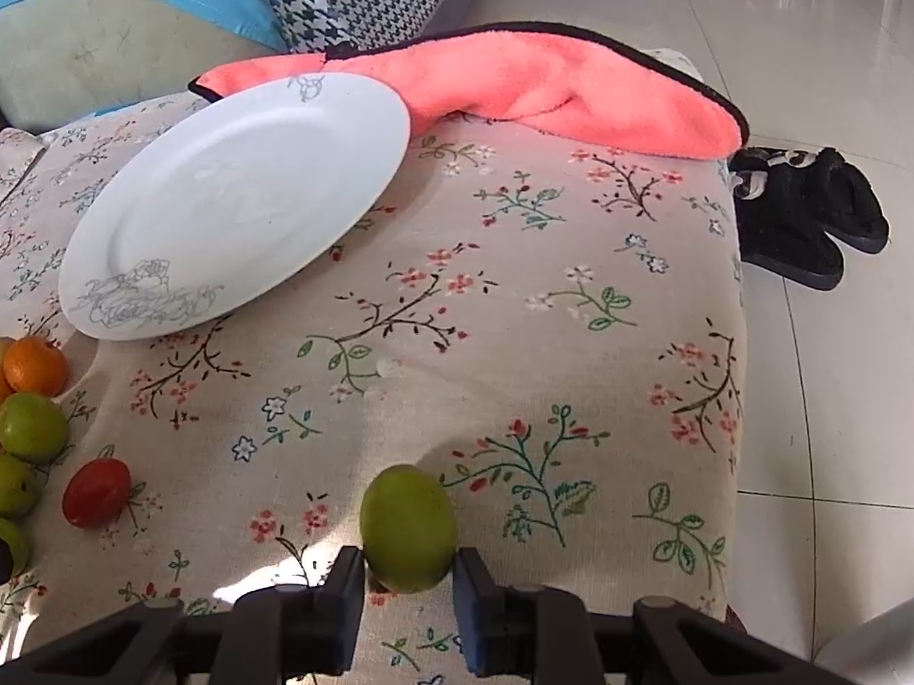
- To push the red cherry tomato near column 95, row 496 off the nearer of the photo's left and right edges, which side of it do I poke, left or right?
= right
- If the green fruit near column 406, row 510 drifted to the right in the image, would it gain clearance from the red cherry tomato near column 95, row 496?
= yes
